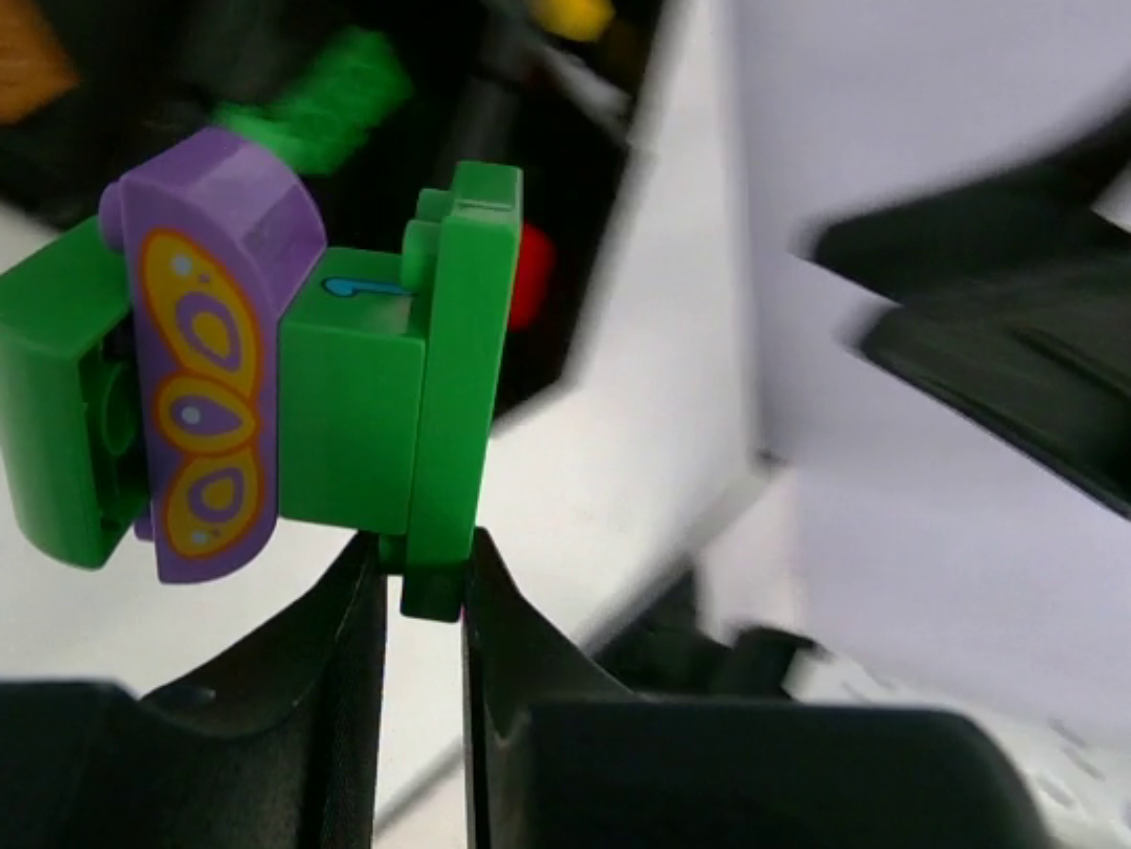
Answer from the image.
(1) Laying a cloth over one half of the frame, left or right, which half leaves the green brick at pixel [350, 351] uncovered?
[A] right
[B] left
Solution: A
(2) Is the green brick at pixel [350, 351] lost if only the left half of the frame is kept?
[A] no
[B] yes
Solution: A
(3) If this photo were rotated 180 degrees, would the green lego at pixel [49, 317] end up right of centre?
[A] no
[B] yes
Solution: B
